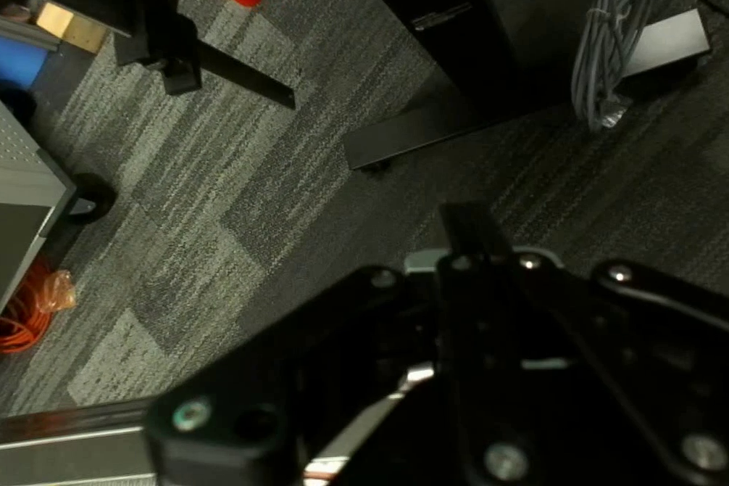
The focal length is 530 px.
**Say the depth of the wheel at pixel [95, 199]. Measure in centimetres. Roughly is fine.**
130 centimetres

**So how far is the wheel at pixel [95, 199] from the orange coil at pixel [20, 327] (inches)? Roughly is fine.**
16 inches

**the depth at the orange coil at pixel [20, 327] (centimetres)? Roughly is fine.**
138 centimetres

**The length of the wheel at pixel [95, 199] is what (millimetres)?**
127 millimetres

